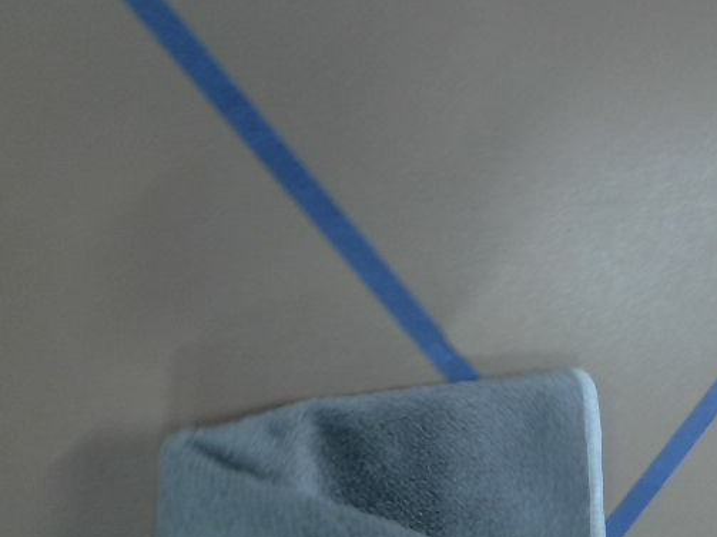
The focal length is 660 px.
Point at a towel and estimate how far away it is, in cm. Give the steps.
Position in the image: (448, 465)
Edge pixels: (160, 492), (600, 492)
Span in pixels = 600 − 160 = 440 px
Real span ≈ 14.8 cm
Distance from the camera = focal length × real span / span in pixels = 660 × 14.8 / 440 = 22.2 cm
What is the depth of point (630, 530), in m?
0.252
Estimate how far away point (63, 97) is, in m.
0.195
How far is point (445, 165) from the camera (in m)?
0.234
